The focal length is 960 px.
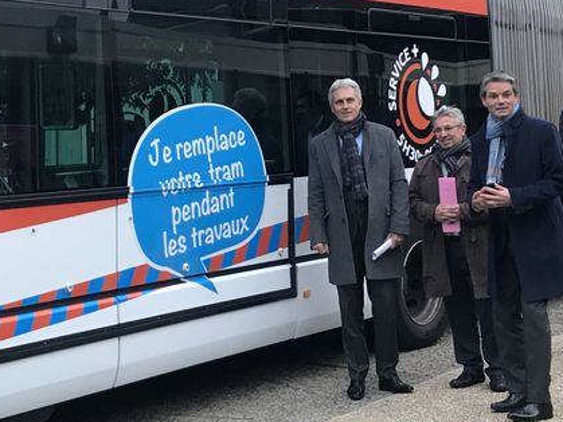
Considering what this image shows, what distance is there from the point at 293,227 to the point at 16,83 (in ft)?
7.12

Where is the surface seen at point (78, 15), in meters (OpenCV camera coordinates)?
(-1.08, -1.04, 5.03)

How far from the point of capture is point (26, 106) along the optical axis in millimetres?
4789

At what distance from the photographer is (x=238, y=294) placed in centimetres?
582

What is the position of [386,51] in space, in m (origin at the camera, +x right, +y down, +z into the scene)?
(0.77, -1.17, 7.04)

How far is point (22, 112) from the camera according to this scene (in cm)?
477

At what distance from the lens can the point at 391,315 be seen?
6021 millimetres

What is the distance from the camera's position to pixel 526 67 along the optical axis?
8662 millimetres

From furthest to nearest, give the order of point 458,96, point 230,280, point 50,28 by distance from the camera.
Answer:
point 458,96 → point 230,280 → point 50,28

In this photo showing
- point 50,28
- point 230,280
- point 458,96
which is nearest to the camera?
point 50,28

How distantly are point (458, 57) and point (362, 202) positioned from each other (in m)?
2.40

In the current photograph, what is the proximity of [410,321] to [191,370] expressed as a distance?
1.68m

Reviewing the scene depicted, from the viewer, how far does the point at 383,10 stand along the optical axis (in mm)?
7037

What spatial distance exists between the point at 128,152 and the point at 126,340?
3.36 feet

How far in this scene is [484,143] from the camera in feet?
17.5

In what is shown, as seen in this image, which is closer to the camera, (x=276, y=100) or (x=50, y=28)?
(x=50, y=28)

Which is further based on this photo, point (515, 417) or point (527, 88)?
point (527, 88)

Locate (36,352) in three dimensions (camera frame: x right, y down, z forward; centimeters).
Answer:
(-122, 71, 474)

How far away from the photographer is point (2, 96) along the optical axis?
185 inches

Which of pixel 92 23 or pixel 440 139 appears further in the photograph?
pixel 440 139

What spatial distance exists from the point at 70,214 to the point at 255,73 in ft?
5.58

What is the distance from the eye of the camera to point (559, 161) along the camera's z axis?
16.5 feet

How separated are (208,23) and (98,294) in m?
1.79
